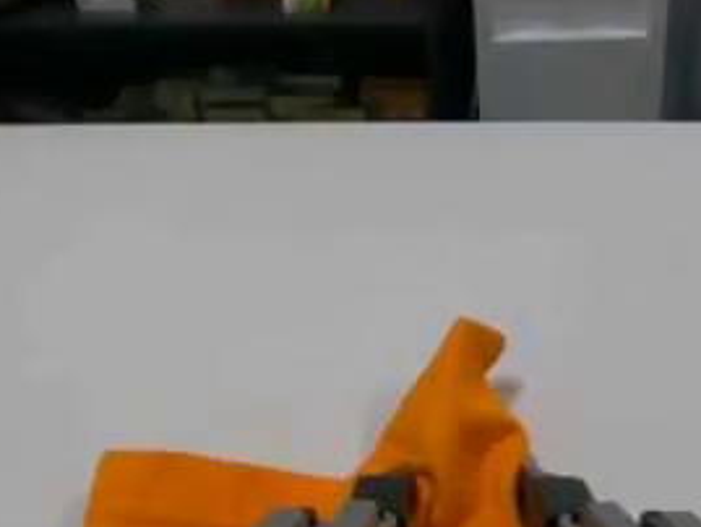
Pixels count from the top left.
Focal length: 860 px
Check which of the spot at column 48, row 303 and the spot at column 61, row 473 is farther from the camera.
the spot at column 48, row 303

How distant is the spot at column 14, row 515 from the spot at column 235, row 168? Spell it out.
eight inches

What's the distance from my viewpoint to the spot at column 147, row 356? Spell it out.
twelve inches

Would the spot at column 14, row 515 be farther from the viewpoint than the spot at column 697, row 56?
no

What's the as-the-crow-flies distance from the spot at column 48, row 303 to the spot at column 379, row 358? Spell it out.
five inches

Next, the distance between the spot at column 61, row 473 and the spot at column 147, row 356. Spell it out.
two inches

